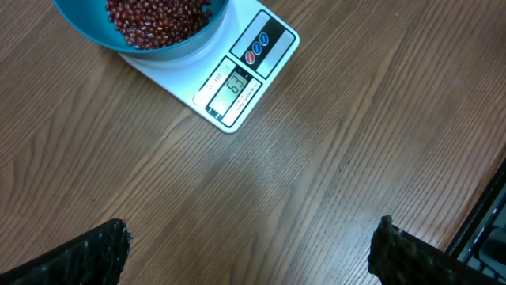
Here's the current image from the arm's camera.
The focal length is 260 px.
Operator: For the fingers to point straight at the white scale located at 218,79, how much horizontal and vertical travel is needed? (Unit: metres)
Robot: 0.041 m to the left; 0.007 m up.
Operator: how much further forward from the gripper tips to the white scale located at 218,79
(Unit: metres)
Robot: 0.231 m.
